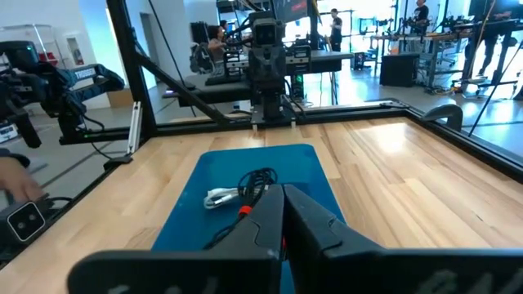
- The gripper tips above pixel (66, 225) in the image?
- Yes.
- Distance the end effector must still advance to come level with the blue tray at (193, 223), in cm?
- 19.7 cm.
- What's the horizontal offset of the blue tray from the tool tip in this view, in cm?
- Left: 9.8 cm.
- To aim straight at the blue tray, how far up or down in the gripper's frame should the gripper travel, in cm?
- Down: 15.9 cm.
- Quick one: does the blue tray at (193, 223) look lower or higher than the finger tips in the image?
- Lower.
